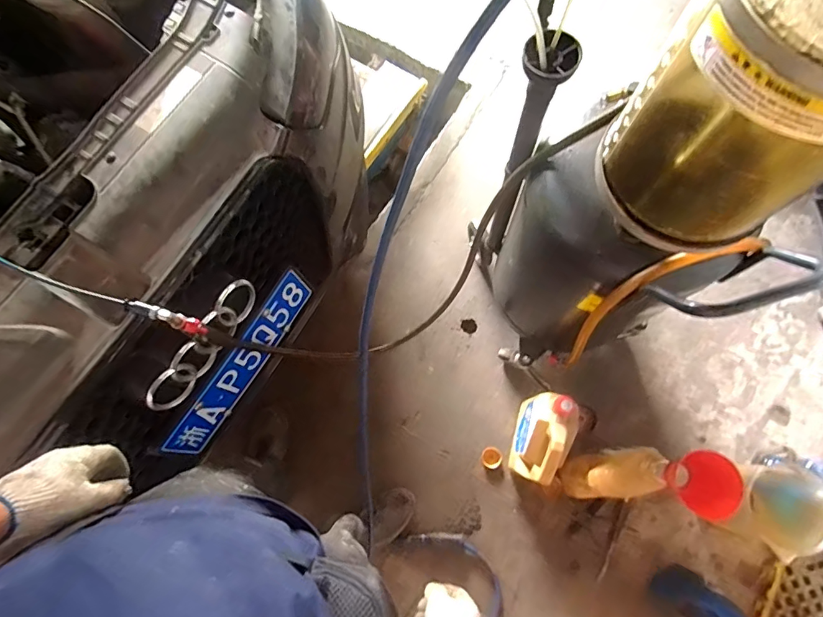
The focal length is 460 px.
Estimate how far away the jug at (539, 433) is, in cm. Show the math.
Edge pixels: (559, 393), (527, 480)
Real size: about 23.4 cm
Apparent size = sqrt((559 - 527)^2 + (480 - 393)^2) = 93 px
Depth = focal length * real size / apparent size = 460 * 23.4 / 93 = 115.7 cm
